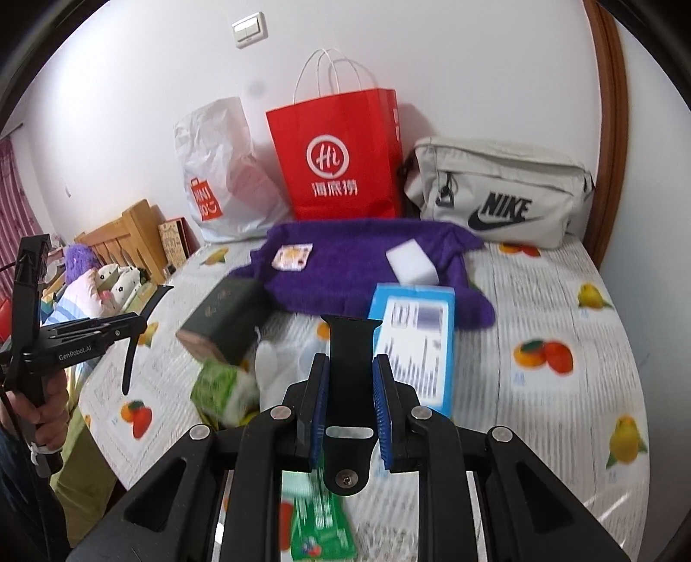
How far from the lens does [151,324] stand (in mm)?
405

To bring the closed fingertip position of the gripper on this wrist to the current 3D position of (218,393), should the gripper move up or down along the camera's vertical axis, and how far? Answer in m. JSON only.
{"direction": "down", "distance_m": 0.057}

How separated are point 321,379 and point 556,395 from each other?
0.886 ft

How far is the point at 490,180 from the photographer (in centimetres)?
37.0

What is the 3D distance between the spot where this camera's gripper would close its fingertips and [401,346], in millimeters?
112

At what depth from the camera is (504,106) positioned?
1.215 ft

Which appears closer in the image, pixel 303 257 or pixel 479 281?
pixel 479 281

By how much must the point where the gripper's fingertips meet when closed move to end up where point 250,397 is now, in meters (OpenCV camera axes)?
(-0.097, 0.061, 0.096)

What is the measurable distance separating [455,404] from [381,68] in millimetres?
592

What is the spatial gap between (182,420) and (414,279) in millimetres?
349

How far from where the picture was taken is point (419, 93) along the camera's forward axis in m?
0.41

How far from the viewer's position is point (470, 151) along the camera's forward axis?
1.209 ft

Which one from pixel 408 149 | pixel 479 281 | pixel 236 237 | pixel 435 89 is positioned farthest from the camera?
pixel 236 237

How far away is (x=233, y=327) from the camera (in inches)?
11.80

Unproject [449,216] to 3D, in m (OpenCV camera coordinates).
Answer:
(0.172, -0.136, 0.431)

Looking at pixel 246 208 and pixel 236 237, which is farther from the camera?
pixel 236 237

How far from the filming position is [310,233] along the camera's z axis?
0.50m

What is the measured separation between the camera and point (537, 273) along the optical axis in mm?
355

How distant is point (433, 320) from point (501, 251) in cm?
26.6

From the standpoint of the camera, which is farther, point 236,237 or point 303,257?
point 236,237

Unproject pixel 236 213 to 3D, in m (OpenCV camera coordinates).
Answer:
(-0.242, -0.169, 0.506)

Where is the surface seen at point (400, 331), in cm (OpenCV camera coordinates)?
(4.6, 3.5, 24.5)

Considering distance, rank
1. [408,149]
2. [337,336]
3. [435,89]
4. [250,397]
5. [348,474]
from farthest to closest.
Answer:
1. [408,149]
2. [435,89]
3. [250,397]
4. [337,336]
5. [348,474]

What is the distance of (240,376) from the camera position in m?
0.23

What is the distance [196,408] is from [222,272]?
31.3 cm

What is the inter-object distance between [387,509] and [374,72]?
0.68 meters

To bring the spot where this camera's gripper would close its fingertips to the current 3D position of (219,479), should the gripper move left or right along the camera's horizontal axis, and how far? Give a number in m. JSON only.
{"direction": "left", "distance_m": 0.039}
